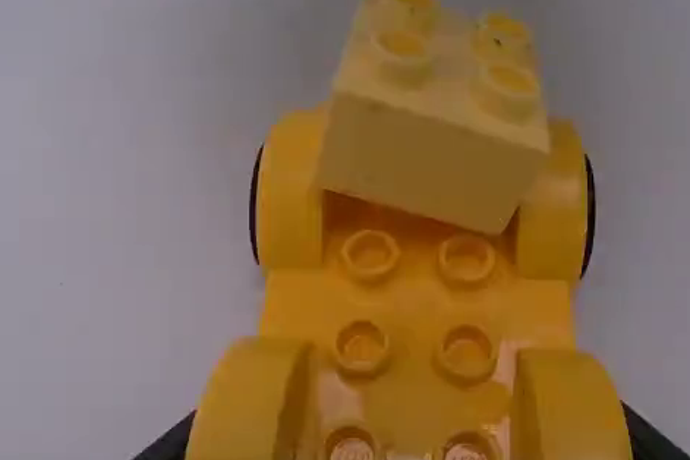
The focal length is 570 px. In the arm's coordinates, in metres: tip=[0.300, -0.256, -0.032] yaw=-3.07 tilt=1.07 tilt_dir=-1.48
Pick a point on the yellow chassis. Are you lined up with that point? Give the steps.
Yellow chassis: pixel (416, 365)
Spot straight below the gripper: (409, 431)
Error right in the picture: about 0.001 m
Error up in the picture: about 0.006 m
Picture right, in the arm's axes = (cos(yaw), sin(yaw)) = (cos(-3.07), sin(-3.07)) = (-0.997, -0.072)
Picture up, in the arm's axes = (-sin(yaw), cos(yaw)) = (0.072, -0.997)
Move = error right * picture right + error up * picture up = 0.001 * (-0.997, -0.072) + 0.006 * (0.072, -0.997) = (-0.001, -0.006) m
Target = tip + move = (0.300, -0.256) + (-0.001, -0.006) = (0.299, -0.262) m
Length of the move = sqrt((-0.001)^2 + (-0.006)^2) = 0.006 m
Lined up (within 0.02 m)? 0.006 < 0.02, so yes
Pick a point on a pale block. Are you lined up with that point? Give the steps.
Pale block: pixel (431, 160)
Spot straight below the gripper: (409, 431)
Error right in the picture: about 0.005 m
Error up in the picture: about 0.031 m
Picture right, in the arm's axes = (cos(yaw), sin(yaw)) = (cos(-3.07), sin(-3.07)) = (-0.997, -0.072)
Picture up, in the arm's axes = (-sin(yaw), cos(yaw)) = (0.072, -0.997)
Move = error right * picture right + error up * picture up = 0.005 * (-0.997, -0.072) + 0.031 * (0.072, -0.997) = (-0.003, -0.031) m
Target = tip + move = (0.300, -0.256) + (-0.003, -0.031) = (0.297, -0.287) m
Length of the move = sqrt((-0.003)^2 + (-0.031)^2) = 0.031 m
Lined up (within 0.02 m)? 0.031 >= 0.02, so no
